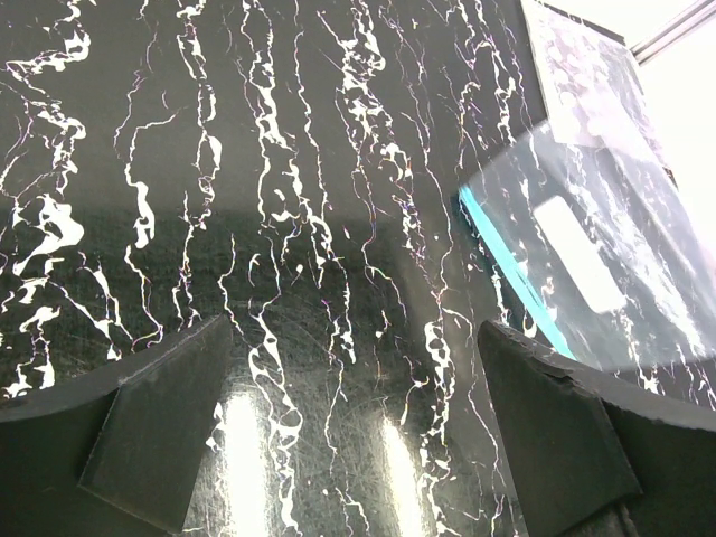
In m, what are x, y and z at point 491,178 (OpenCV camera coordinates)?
(0.156, -0.111, 0.514)

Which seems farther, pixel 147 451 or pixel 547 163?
pixel 547 163

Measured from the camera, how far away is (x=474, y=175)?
50.3cm

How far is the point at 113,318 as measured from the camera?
295mm

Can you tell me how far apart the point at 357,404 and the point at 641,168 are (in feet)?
2.049

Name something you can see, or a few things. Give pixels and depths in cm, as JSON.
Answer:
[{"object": "bag", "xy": [593, 270], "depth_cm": 55.6}]

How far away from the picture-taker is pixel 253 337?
1.100 ft

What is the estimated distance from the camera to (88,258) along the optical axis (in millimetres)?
298

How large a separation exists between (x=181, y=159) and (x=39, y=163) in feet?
0.311

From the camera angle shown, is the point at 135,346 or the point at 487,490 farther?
the point at 487,490

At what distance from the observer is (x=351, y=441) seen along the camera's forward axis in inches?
13.69

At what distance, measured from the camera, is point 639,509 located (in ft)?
0.228

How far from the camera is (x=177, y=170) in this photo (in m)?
0.344

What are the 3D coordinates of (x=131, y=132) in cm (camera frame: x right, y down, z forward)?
(-17.7, -10.9, 33.6)

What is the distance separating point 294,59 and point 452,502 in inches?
17.24

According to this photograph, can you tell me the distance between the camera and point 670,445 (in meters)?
0.062

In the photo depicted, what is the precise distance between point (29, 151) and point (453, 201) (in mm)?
375

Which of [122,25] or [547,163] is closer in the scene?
[122,25]
